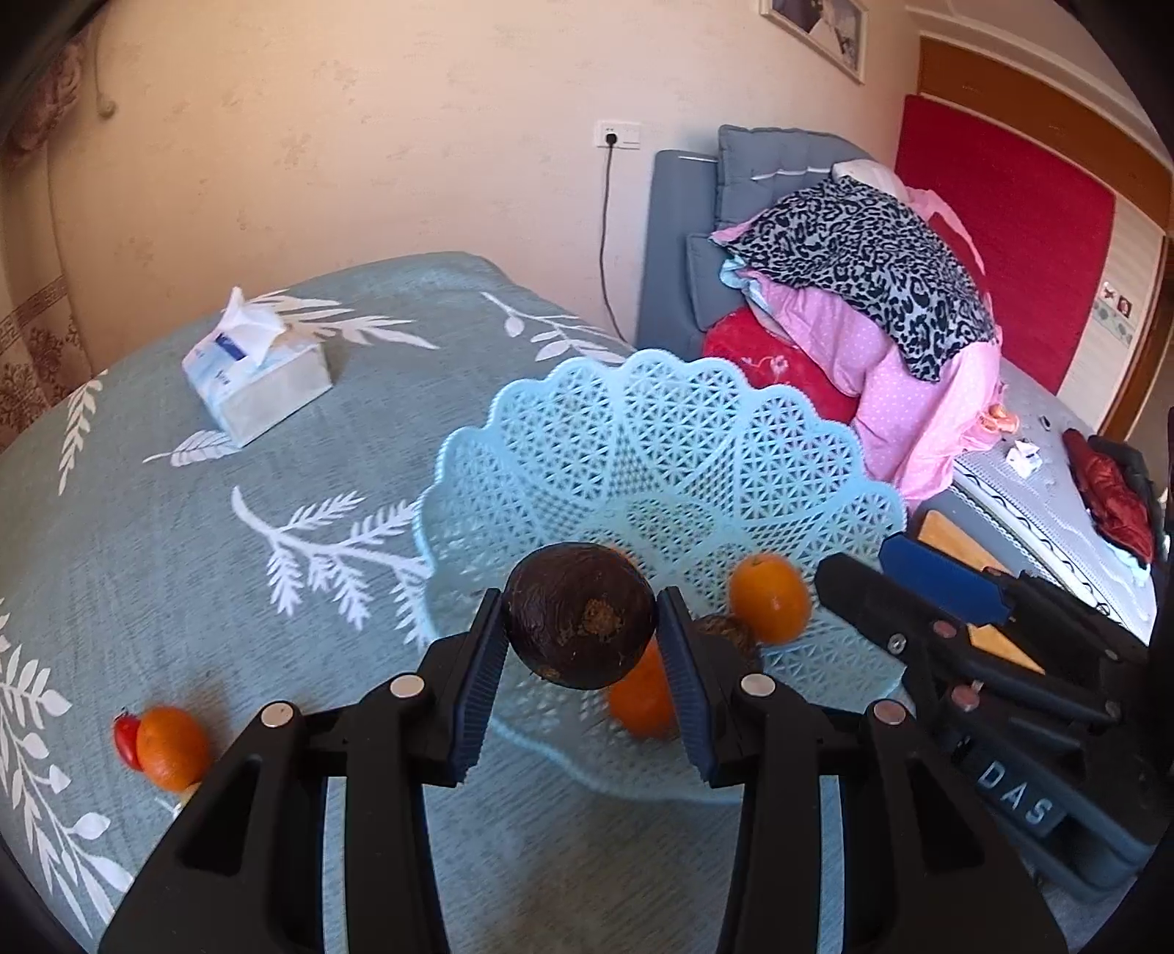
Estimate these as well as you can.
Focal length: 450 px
> need width of the dark brown round fruit
(A) 0.02 m
(B) 0.01 m
(C) 0.04 m
(D) 0.08 m
(C)
> The light-blue lattice basket or the dark brown round fruit: which one is farther away from the camera?
(A) the light-blue lattice basket
(B) the dark brown round fruit
(A)
> Could you tell me how far apart the light-blue lattice basket near (660, 455) and the dark brown round fruit near (580, 616) really are?
(A) 0.16 m
(B) 0.24 m
(A)
